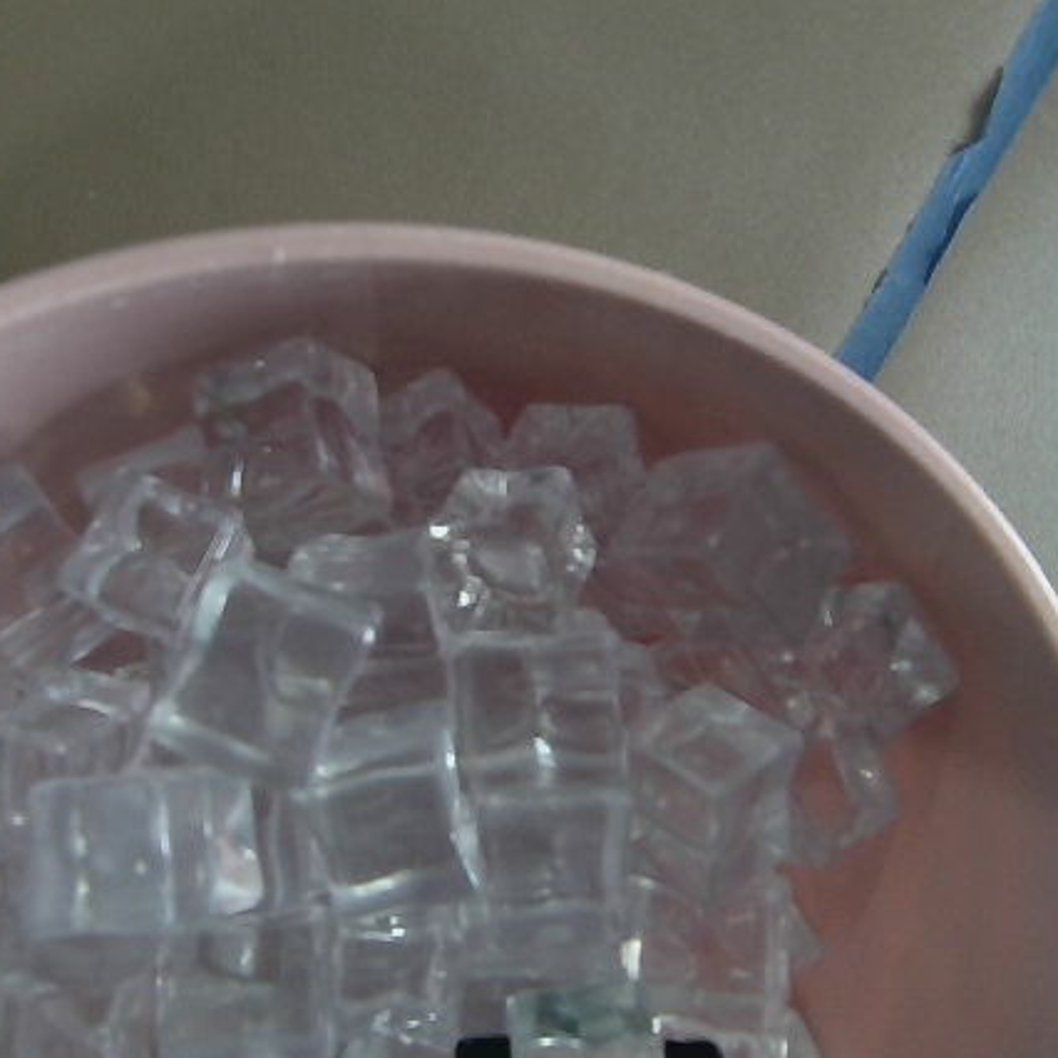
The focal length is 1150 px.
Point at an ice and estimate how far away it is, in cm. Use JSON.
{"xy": [135, 853], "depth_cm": 14.9}
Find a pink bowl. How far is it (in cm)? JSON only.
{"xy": [979, 927], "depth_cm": 17.4}
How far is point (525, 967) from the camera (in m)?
0.166
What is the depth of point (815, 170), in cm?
22.8
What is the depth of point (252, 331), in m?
0.152
